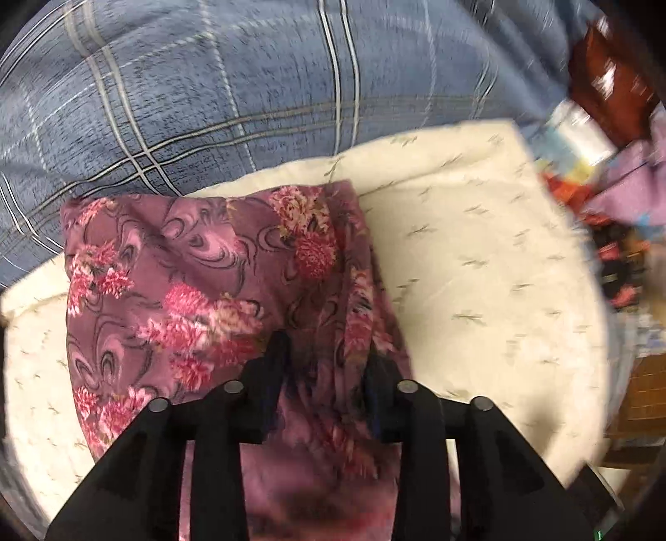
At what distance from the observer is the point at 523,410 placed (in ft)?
0.485

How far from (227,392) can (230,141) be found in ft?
0.566

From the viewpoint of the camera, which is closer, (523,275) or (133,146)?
(133,146)

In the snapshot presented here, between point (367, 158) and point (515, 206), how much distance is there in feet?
0.535

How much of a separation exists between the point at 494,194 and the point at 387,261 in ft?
0.480

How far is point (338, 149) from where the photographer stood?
20.5cm

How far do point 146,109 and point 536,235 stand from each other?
0.359 meters

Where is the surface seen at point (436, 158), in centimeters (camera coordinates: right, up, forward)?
(10.9, 11.2, 21.5)

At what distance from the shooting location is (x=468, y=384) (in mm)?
158

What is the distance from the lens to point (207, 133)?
0.156m

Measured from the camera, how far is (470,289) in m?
0.181

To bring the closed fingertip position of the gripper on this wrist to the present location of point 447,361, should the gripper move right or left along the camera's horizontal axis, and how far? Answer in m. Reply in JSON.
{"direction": "right", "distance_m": 0.089}

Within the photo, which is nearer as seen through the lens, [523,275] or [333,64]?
[333,64]

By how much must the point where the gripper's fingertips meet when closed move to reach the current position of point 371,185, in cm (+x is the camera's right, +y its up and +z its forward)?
(4.2, 11.3, 8.4)

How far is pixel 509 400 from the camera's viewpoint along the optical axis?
0.496 ft

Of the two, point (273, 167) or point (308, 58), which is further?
point (273, 167)

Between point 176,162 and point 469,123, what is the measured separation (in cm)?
28.4

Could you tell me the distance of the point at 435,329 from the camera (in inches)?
6.78

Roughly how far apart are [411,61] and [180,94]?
0.589 feet

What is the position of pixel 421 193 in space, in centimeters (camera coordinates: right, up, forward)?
(8.8, 7.3, 21.5)

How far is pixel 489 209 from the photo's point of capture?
20.6 centimetres

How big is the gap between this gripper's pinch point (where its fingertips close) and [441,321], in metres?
0.097

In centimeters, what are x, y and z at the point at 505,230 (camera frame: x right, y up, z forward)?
(17.2, 4.2, 19.8)

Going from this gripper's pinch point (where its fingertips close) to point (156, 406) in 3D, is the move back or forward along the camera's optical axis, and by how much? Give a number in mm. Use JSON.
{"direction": "back", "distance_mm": 64}

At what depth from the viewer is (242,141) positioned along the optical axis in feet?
0.564
